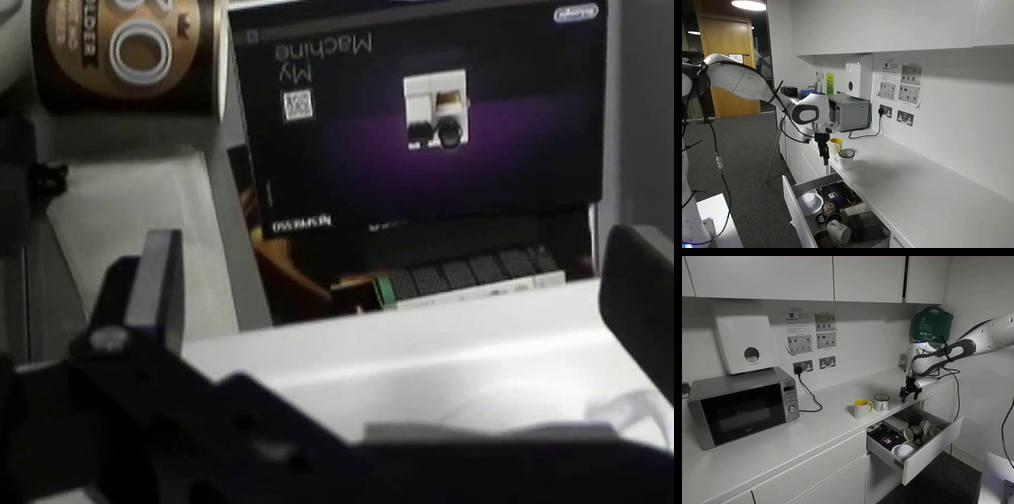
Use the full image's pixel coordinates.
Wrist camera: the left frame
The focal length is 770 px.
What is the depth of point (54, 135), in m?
0.471
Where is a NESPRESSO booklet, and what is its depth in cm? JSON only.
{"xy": [423, 105], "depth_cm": 45.4}
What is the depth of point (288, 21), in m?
0.437
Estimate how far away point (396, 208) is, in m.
0.480
